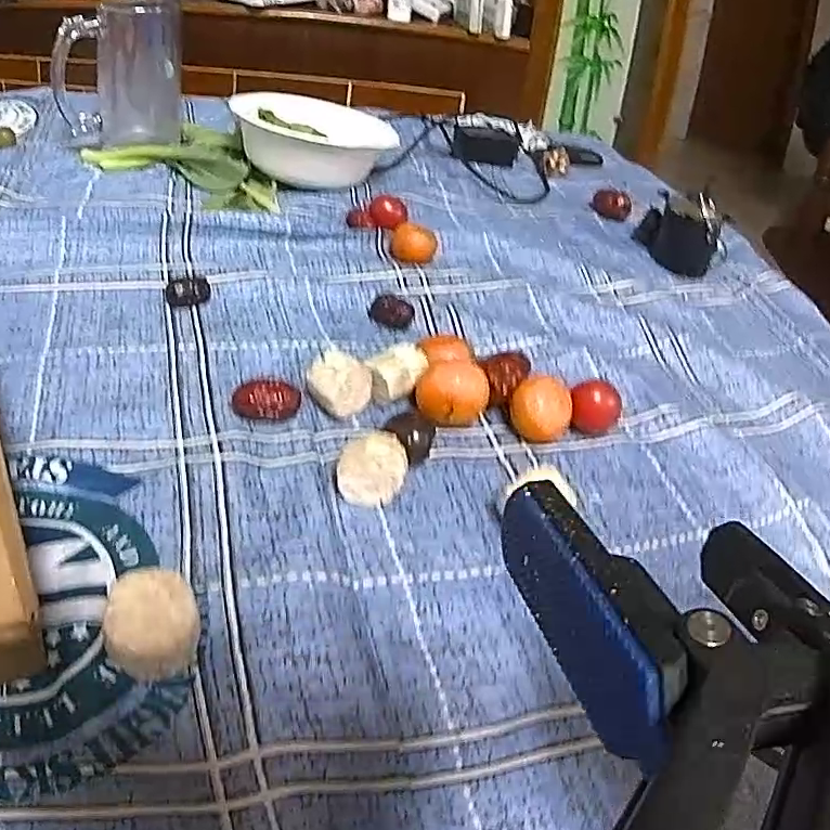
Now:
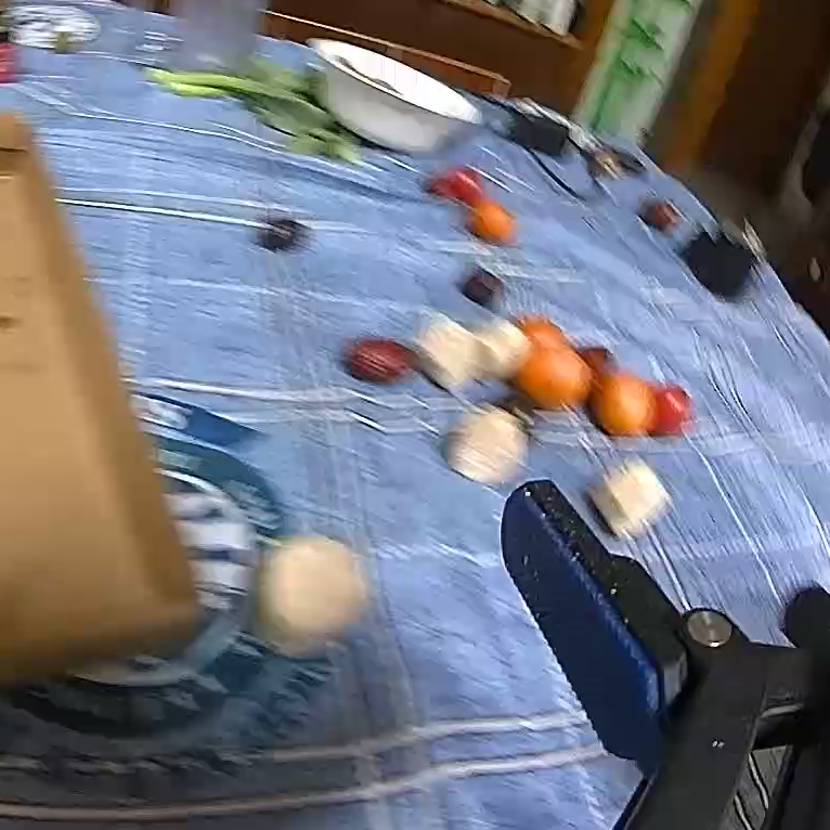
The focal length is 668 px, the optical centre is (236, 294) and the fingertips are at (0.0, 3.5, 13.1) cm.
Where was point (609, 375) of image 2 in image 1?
[520, 380]
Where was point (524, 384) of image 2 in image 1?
[422, 402]
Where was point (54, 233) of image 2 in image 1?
out of view
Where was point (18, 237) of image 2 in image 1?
out of view
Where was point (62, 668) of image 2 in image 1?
out of view
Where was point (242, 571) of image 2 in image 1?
[103, 605]
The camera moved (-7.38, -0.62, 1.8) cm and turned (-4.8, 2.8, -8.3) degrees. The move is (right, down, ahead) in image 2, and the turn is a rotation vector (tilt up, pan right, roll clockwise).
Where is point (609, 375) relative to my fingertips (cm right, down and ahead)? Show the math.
In image 1: (520, 380)
Lens distortion: too large to triangulate
Depth by eye ≈ 30.9 cm
Right of the camera ≈ 19.6 cm
Down from the camera ≈ 4.3 cm
From the fingertips = (right, down, depth) − fingertips = (19.6, 4.3, 30.9) − (0.0, 3.5, 13.1) = (19.6, 0.8, 17.8) cm
Would the fingertips close on that exact spot? no
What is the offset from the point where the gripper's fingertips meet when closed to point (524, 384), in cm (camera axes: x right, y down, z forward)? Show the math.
In image 1: (422, 402)
Lens distortion: too large to triangulate
Depth by eye ≈ 30.4 cm
Right of the camera ≈ 14.2 cm
Down from the camera ≈ 4.4 cm
From the fingertips = (right, down, depth) − fingertips = (14.2, 4.4, 30.4) − (0.0, 3.5, 13.1) = (14.2, 0.9, 17.3) cm
Would the fingertips close on that exact spot? no
